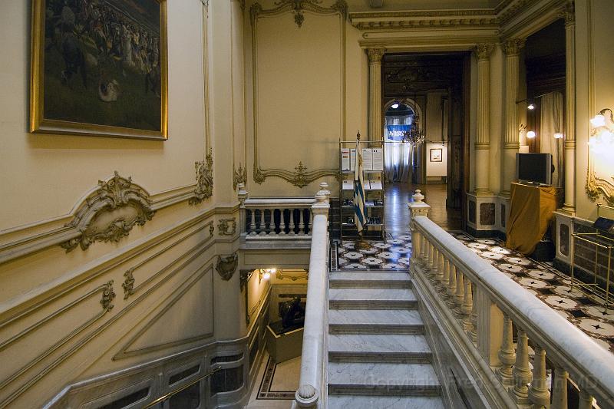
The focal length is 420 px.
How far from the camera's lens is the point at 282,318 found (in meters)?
9.16

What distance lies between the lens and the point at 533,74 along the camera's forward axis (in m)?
8.69

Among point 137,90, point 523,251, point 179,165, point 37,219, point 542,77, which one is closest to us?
point 37,219

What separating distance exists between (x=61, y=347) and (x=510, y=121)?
7.56 m

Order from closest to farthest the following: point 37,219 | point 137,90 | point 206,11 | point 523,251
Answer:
point 37,219
point 137,90
point 206,11
point 523,251

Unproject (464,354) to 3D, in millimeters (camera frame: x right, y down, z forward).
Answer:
(1195, 1134, 3145)

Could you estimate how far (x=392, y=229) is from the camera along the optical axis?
26.8 feet

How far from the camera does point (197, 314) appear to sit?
5.50 metres

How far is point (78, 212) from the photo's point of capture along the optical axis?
2918 mm

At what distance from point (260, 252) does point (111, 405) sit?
338cm

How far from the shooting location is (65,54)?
2674 mm

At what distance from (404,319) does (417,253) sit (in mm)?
938

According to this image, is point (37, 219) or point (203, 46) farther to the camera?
point (203, 46)

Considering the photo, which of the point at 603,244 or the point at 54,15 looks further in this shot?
the point at 603,244

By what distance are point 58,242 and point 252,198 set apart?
16.3 ft

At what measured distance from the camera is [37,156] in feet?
8.27

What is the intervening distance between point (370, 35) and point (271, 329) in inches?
237

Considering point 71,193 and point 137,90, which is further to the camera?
point 137,90

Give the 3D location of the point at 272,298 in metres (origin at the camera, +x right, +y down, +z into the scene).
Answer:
(-0.83, 2.21, 9.82)

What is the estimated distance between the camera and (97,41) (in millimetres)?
3037

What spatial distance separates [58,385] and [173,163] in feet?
8.02

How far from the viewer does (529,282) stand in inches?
210

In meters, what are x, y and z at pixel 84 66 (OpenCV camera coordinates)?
(-1.55, -0.96, 2.88)
